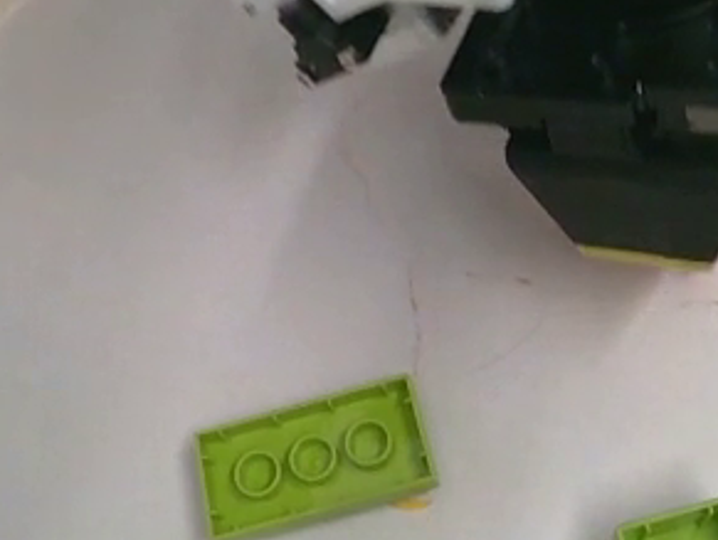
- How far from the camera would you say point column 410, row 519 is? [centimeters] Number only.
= 27.0
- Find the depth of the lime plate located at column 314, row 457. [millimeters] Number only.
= 274
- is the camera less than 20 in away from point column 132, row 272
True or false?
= True.
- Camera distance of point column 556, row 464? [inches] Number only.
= 10.6
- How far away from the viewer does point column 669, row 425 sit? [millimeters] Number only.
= 268
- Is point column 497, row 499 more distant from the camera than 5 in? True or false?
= True.
